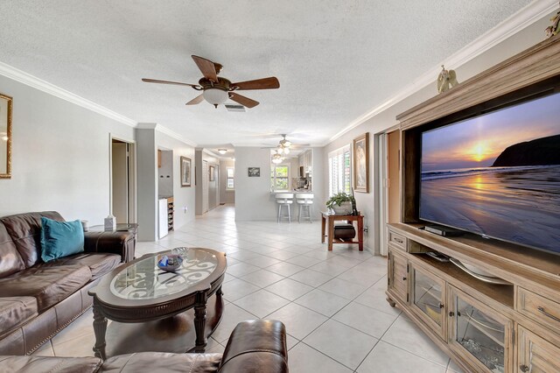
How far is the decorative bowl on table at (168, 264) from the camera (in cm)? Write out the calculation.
Opposite edges: (157, 263), (182, 263)
True size ≈ 22.8 cm
Apparent size = 182 - 157 = 25 px
Focal length ≈ 230 px
Distance = focal length × true size / apparent size = 230 × 22.8 / 25 = 209.8 cm
